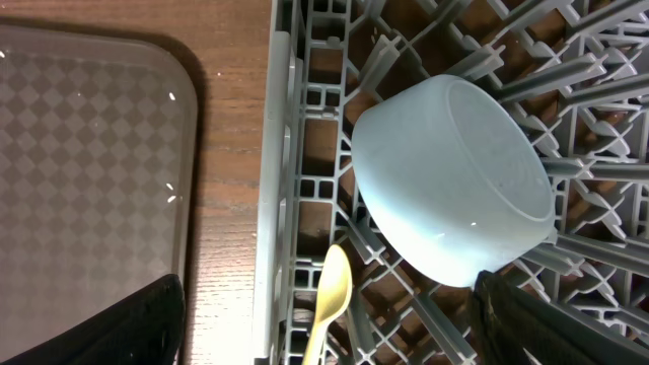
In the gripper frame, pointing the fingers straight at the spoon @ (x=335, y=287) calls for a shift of 0.9 centimeters right and 9.0 centimeters down.
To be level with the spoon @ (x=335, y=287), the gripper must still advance 10.5 centimeters.
